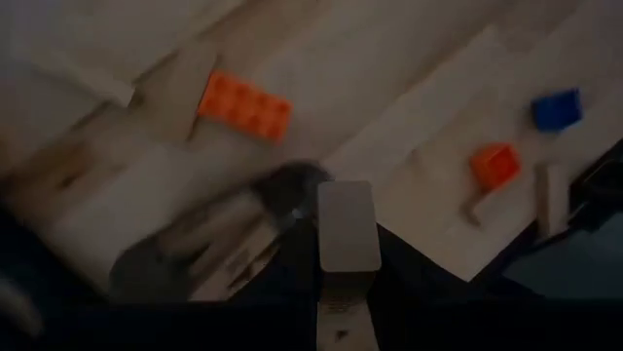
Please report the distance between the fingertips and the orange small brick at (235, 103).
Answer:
About 6.2 inches straight-line.
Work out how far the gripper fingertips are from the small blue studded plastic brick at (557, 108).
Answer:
12.1 inches, roughly.
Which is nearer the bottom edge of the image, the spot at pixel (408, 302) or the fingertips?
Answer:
The spot at pixel (408, 302) is closer to the bottom edge than the fingertips.
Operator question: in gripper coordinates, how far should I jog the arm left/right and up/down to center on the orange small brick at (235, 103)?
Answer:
Move 2.7 inches left and 1.1 inches up.
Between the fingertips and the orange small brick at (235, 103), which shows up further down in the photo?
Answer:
The fingertips are further down in the photo.
